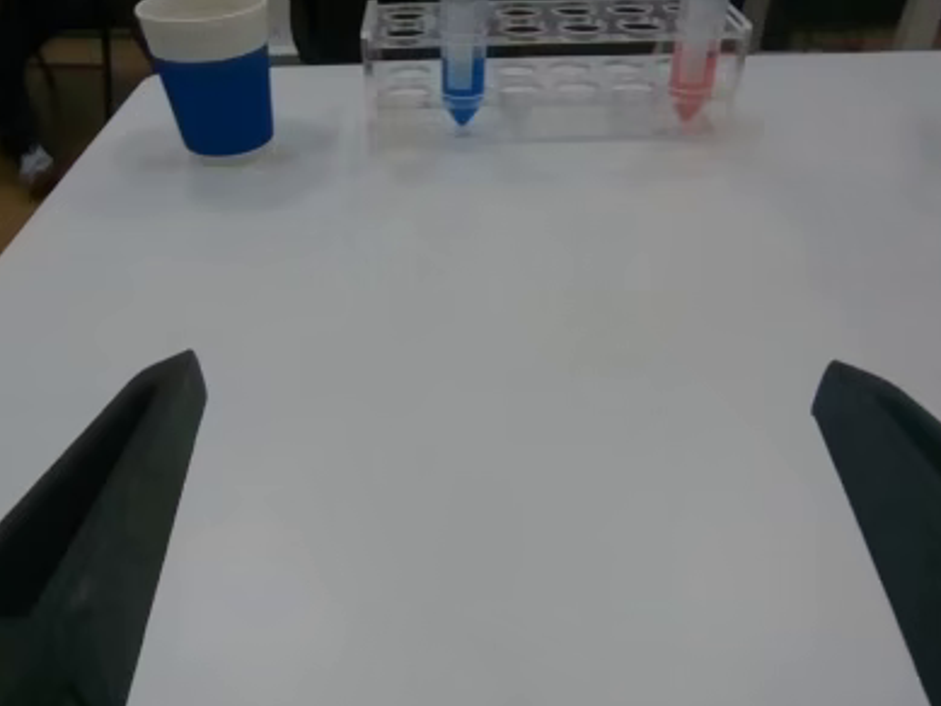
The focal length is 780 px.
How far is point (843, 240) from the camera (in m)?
0.42
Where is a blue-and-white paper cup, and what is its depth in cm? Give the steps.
Pixel: (194, 51)
Opposite edges: (158, 74), (267, 70)
Apparent size = sqrt((267 - 158)^2 + (74 - 70)^2) = 109 px
Physical size ≈ 6.4 cm
Depth = focal length * physical size / apparent size = 780 * 6.4 / 109 = 45.8 cm
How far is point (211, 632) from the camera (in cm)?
25.3
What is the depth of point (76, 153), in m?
2.25
